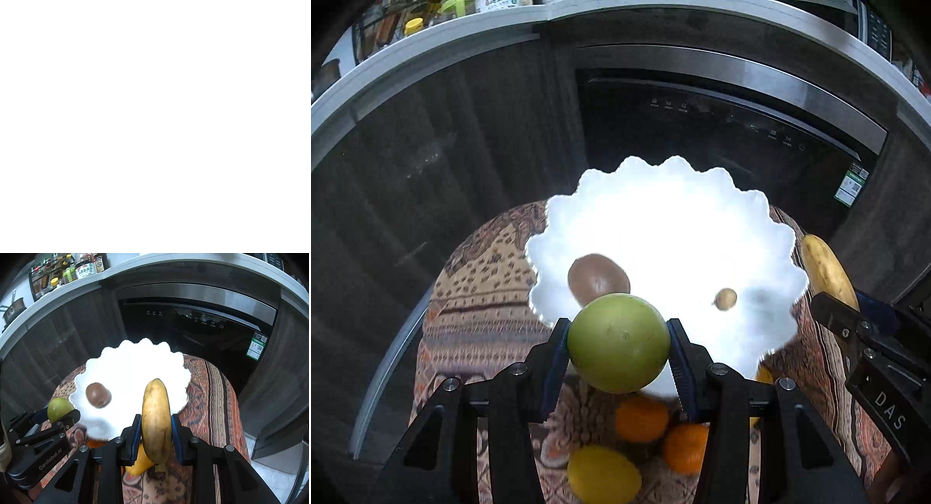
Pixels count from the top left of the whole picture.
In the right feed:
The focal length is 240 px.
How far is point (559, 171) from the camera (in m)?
0.545
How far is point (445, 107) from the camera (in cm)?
22.9
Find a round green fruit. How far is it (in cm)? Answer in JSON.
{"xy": [618, 342], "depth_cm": 8.8}
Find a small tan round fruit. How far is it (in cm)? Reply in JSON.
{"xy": [725, 298], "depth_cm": 22.3}
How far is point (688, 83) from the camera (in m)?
0.302
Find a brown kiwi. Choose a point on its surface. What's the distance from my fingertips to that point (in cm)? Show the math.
Where the fingertips would meet: at (617, 325), depth ≈ 13.1 cm
Brown kiwi: at (598, 279), depth ≈ 21.5 cm
Ahead = object depth − fingertip depth = 21.5 − 13.1 = 8.4 cm
Right of the fingertips ≈ -1.7 cm
Down from the fingertips ≈ -2.0 cm
Straight-line distance = √(ahead² + right² + down²) = √(8.4² + (-1.7)² + (-2.0)²) = 8.8 cm
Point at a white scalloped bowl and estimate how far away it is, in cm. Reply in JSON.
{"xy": [699, 216], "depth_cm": 29.8}
